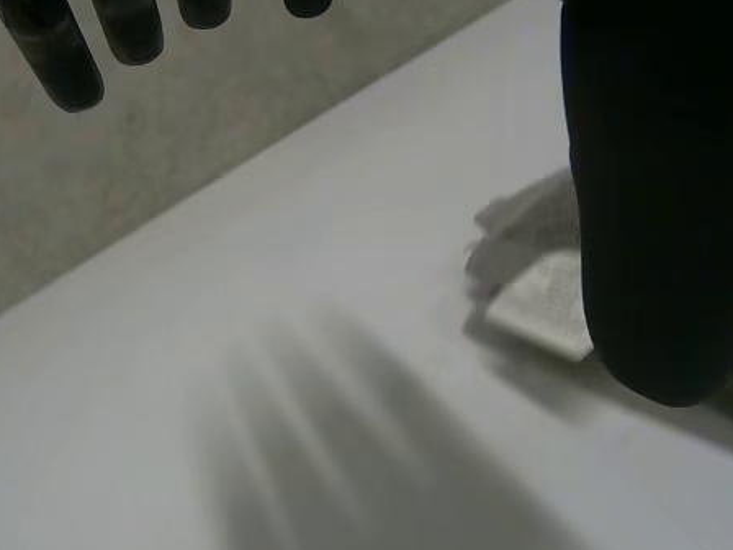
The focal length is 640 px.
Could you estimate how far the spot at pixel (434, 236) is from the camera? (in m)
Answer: 0.358 m
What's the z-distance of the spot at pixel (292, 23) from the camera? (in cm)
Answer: 67.7 cm
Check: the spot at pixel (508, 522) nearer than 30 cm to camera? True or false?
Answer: true
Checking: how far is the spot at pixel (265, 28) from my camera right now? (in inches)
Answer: 26.3 in
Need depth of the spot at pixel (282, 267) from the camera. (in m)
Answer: 0.416 m
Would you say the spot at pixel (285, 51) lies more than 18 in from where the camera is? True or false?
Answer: true
